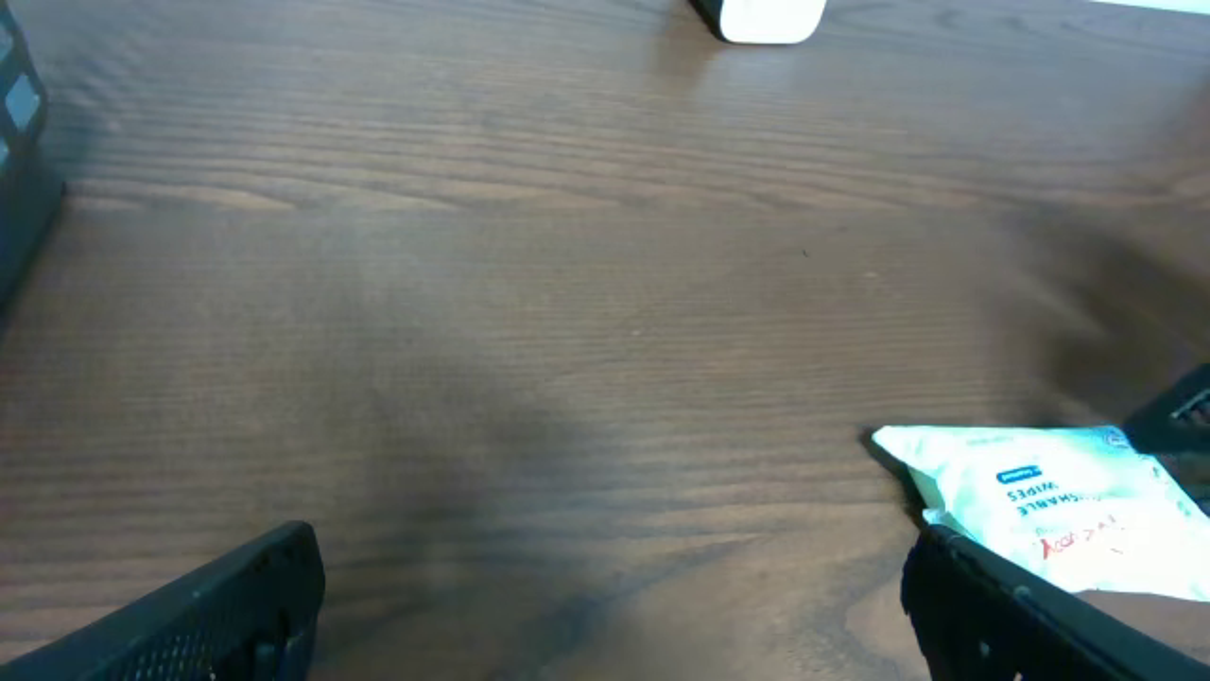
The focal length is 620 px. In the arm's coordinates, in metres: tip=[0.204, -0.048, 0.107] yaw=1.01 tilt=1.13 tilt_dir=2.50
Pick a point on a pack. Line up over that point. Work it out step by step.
Pack: pixel (1050, 496)
Where the gripper would land: below the picture
Gap right in the picture ≈ 0.182 m
Gap up in the picture ≈ 0.064 m
Picture right, in the arm's axes = (cos(yaw), sin(yaw)) = (cos(1.01), sin(1.01)) = (0.532, 0.847)
Picture up, in the arm's axes = (-sin(yaw), cos(yaw)) = (-0.847, 0.532)
Move = gap right × picture right + gap up × picture up = 0.182 × (0.532, 0.847) + 0.064 × (-0.847, 0.532) = (0.043, 0.188) m
Target = tip + move = (0.204, -0.048) + (0.043, 0.188) = (0.247, 0.140) m
Distance to move = √(0.043² + 0.188²) = 0.193 m
Lined up already (within 0.02 m)? 0.193 ≥ 0.02, so no
